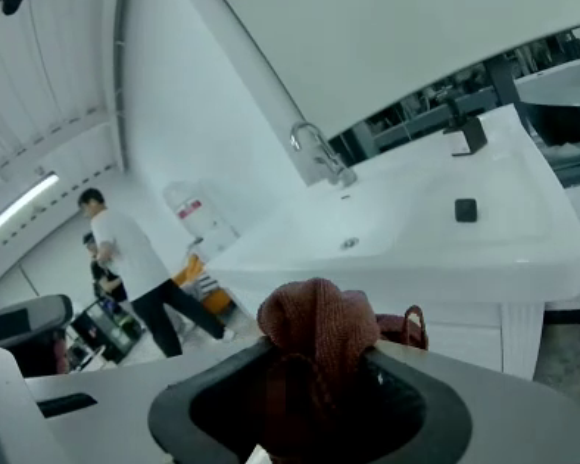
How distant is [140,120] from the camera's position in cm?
186.4

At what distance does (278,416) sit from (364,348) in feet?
0.17

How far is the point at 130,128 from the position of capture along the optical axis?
2230mm

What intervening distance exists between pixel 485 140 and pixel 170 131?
1.91m

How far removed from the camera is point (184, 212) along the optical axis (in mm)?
1551

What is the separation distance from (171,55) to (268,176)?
3.177 feet

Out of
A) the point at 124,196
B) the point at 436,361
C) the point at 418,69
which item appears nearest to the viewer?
the point at 436,361

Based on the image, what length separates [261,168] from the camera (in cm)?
111.2

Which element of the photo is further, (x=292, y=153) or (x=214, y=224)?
(x=214, y=224)

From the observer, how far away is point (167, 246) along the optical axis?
3.67m

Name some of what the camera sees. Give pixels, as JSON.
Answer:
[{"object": "reddish-brown cloth", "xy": [317, 323]}]

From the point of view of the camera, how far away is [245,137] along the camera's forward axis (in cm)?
104.8

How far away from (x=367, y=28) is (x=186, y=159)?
1.52m

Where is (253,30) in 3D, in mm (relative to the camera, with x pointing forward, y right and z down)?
(817, -182, -927)

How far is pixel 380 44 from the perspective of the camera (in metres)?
0.57

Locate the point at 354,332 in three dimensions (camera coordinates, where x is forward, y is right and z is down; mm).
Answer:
(88, 27, 43)

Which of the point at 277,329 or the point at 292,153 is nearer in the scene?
the point at 277,329

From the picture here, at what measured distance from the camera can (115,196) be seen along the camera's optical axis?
332.5 centimetres
